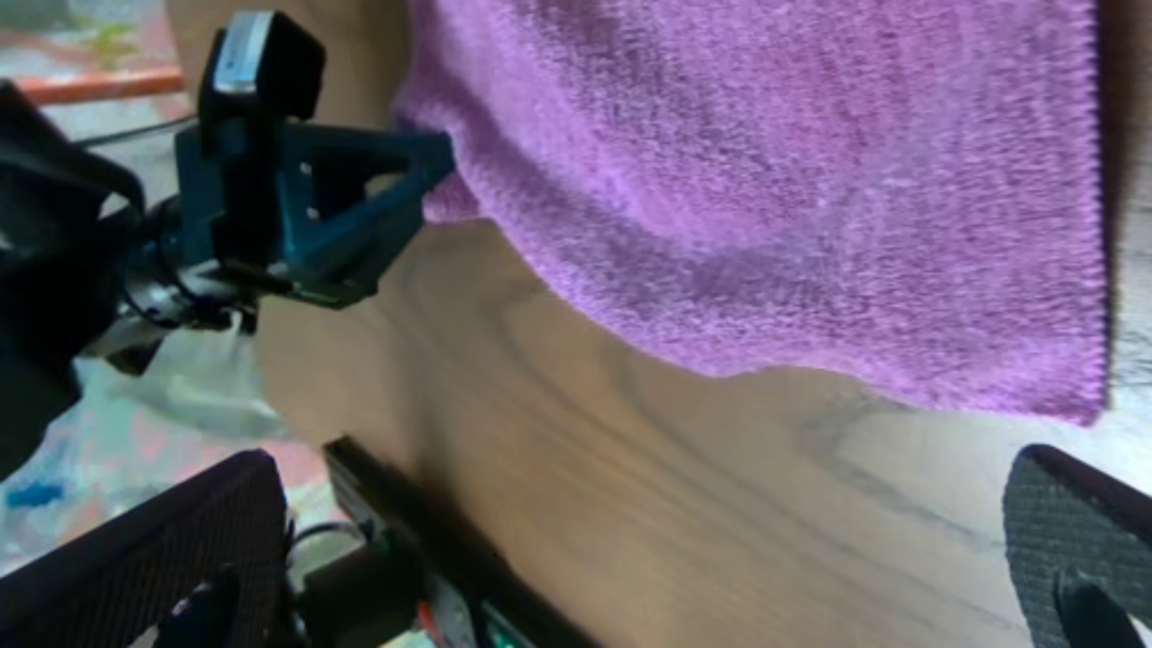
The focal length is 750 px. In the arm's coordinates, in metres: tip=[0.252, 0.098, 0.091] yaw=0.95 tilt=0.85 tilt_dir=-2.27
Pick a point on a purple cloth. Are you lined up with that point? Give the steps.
Purple cloth: pixel (750, 76)
Where the gripper would land, going straight down: (1003, 281)
Offset right in the picture ≈ -0.075 m
Offset up in the picture ≈ 0.034 m
Picture right, in the arm's axes = (cos(yaw), sin(yaw)) = (cos(0.95), sin(0.95)) = (0.582, 0.813)
Picture up, in the arm's axes = (-sin(yaw), cos(yaw)) = (-0.813, 0.582)
Move = offset right × picture right + offset up × picture up = -0.075 × (0.582, 0.813) + 0.034 × (-0.813, 0.582) = (-0.071, -0.041) m
Goal = tip + move = (0.252, 0.098) + (-0.071, -0.041) = (0.181, 0.057) m
Length of the move = √((-0.071)² + (-0.041)²) = 0.082 m
Lined up (within 0.02 m)? 0.082 ≥ 0.02, so no
